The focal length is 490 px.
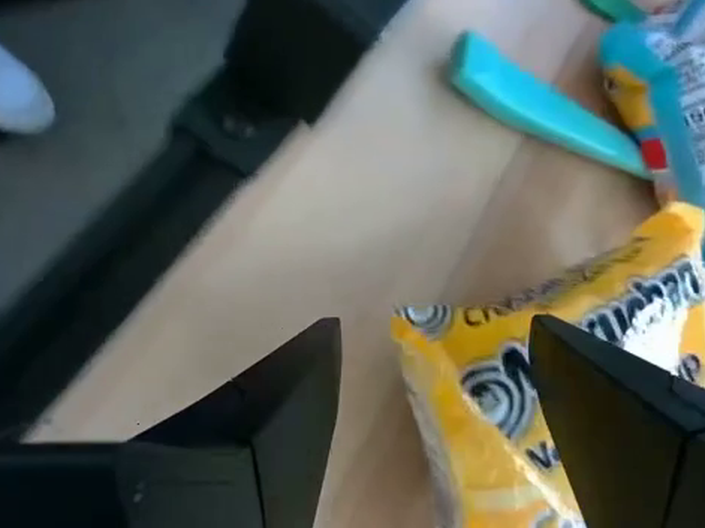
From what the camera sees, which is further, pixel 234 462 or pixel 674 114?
pixel 674 114

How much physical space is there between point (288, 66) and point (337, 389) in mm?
73

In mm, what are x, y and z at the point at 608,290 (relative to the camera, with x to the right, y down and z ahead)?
(73, 8, 132)

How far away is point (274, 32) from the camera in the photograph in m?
0.106

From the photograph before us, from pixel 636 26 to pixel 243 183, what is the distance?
14.5 centimetres

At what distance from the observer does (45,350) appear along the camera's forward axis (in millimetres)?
112

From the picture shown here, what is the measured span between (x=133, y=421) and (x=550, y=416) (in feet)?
0.304

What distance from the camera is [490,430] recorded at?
109 mm

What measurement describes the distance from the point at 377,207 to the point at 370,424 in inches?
2.54

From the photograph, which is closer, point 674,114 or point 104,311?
point 104,311

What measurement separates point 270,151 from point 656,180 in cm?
15.7

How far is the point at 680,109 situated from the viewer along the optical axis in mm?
164

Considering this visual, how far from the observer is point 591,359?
7.7 centimetres

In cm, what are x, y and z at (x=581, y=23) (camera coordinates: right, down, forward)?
(9.9, -10.4, 19.9)

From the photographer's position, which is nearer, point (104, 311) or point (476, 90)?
point (104, 311)

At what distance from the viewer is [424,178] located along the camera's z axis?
15.8 centimetres

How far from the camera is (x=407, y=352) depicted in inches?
4.47

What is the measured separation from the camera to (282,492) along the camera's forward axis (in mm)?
70

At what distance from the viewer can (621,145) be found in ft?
0.609

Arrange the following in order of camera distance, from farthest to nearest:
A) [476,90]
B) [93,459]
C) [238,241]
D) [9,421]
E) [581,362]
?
[476,90] > [238,241] > [9,421] > [581,362] > [93,459]

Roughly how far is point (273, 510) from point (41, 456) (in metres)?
0.037

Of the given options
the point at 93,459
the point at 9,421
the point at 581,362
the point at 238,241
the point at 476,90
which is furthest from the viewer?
the point at 476,90

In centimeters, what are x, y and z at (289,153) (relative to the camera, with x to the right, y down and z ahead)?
(-1.7, -3.1, 13.9)
